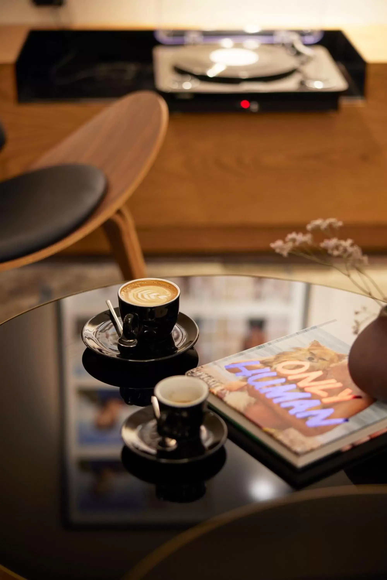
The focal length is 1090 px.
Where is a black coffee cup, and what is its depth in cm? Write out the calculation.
Position in the image: (148, 310)
Edges: (139, 345), (155, 278)
Size in the image = √((155 - 139)² + (345 - 278)²) = 69 px
Real size ≈ 9.4 cm
Distance = focal length × real size / size in the image = 1090 × 9.4 / 69 = 148.5 cm
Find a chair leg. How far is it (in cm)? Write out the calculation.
Position in the image: (125, 244)
Edges: (116, 211), (135, 278)
Size in the image = √((135 - 116)² + (278 - 211)²) = 70 px
Real size ≈ 12.6 cm
Distance = focal length × real size / size in the image = 1090 × 12.6 / 70 = 196.2 cm
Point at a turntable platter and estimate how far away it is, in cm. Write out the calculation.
Position in the image: (235, 62)
Edges: (174, 61), (299, 64)
Size in the image = √((299 - 174)² + (64 - 61)²) = 125 px
Real size ≈ 27.3 cm
Distance = focal length × real size / size in the image = 1090 × 27.3 / 125 = 238.1 cm
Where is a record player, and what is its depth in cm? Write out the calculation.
Position in the image: (247, 73)
Edges: (155, 70), (344, 77)
Size in the image = √((344 - 155)² + (77 - 70)²) = 189 px
Real size ≈ 40.8 cm
Distance = focal length × real size / size in the image = 1090 × 40.8 / 189 = 235.3 cm
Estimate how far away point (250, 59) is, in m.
2.396
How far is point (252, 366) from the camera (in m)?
1.444
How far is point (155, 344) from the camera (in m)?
1.470
